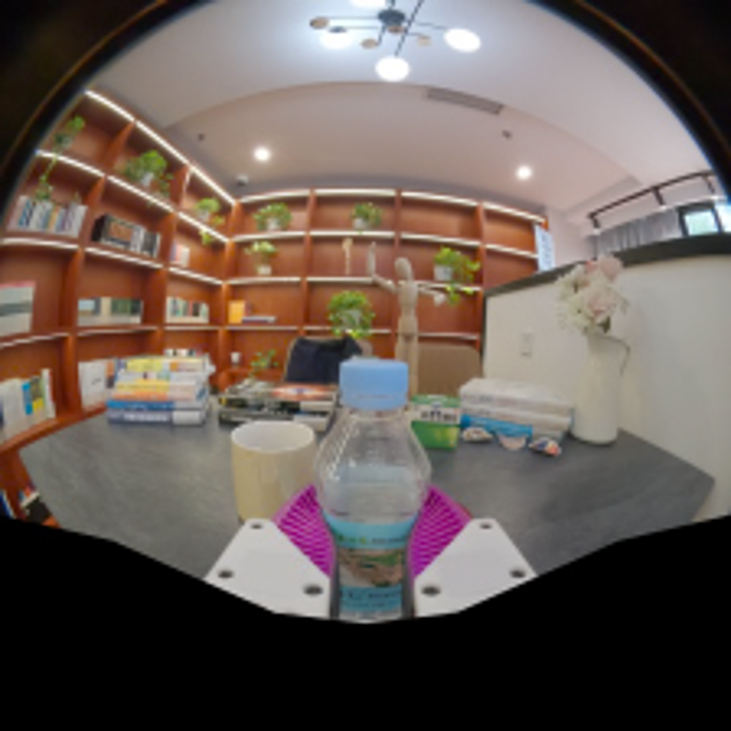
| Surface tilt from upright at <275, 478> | 3 degrees |
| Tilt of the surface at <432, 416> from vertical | 3 degrees |
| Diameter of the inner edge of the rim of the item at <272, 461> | 0.072 m |
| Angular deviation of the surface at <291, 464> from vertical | 2 degrees |
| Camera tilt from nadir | 83 degrees |
